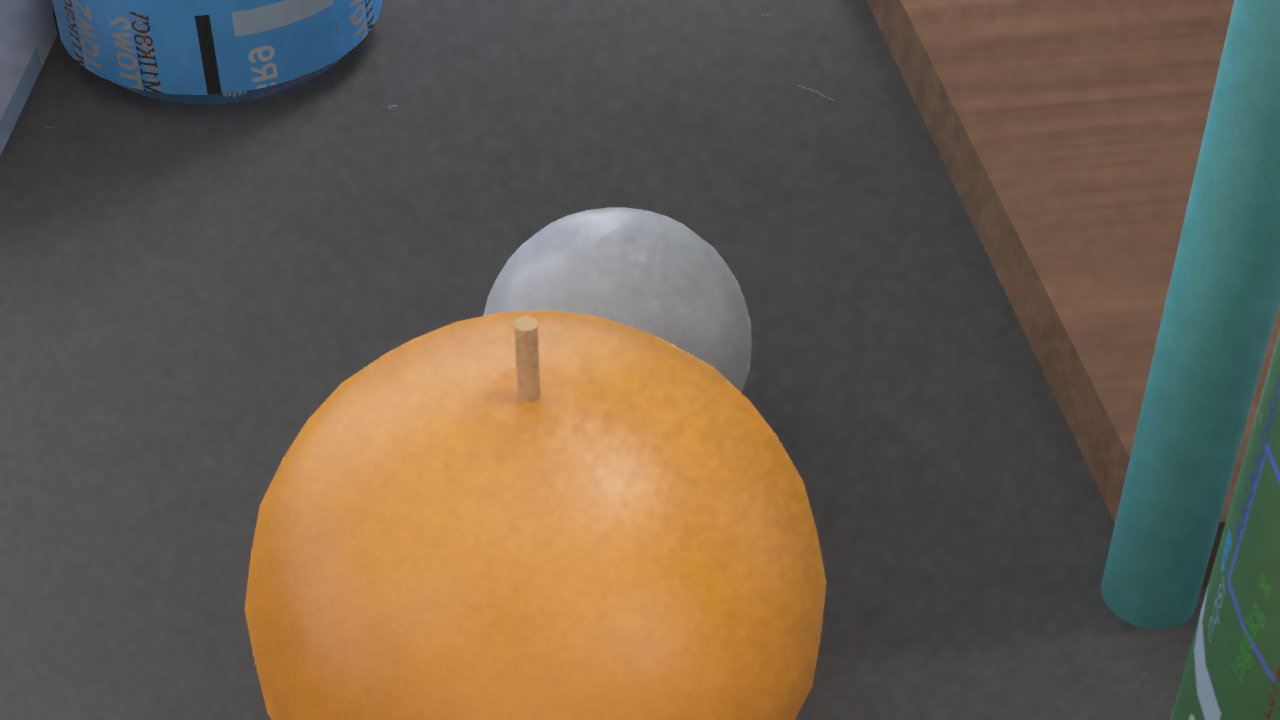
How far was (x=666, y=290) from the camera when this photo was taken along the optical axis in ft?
0.894

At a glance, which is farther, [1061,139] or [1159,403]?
[1061,139]

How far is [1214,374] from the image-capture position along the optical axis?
244 millimetres

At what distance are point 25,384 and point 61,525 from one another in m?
0.034

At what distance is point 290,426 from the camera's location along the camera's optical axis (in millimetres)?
305

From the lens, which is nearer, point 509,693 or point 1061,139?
point 509,693

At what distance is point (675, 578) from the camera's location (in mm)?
207

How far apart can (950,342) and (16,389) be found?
0.491ft

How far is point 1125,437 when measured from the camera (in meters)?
0.285

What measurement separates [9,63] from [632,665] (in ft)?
0.702

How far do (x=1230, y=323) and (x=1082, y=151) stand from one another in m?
0.106

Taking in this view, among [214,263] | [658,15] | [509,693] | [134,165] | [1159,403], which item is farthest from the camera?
[658,15]

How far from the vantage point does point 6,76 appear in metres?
0.361

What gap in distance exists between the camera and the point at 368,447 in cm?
21.5

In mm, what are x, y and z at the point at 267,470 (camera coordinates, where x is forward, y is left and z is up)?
(298, 56, -17)

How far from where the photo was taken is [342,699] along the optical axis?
0.209m

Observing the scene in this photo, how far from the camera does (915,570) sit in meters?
0.283

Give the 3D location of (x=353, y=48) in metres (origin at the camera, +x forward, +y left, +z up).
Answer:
(0.389, 0.057, 0.061)

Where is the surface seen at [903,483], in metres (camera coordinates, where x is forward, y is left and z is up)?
(0.296, -0.040, -0.019)

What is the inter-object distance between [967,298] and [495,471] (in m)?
0.142

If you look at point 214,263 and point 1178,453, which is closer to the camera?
point 1178,453

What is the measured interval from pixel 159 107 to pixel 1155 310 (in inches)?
7.39

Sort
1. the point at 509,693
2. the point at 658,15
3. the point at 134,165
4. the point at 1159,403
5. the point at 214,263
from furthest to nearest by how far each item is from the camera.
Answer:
the point at 658,15 > the point at 134,165 > the point at 214,263 > the point at 1159,403 > the point at 509,693
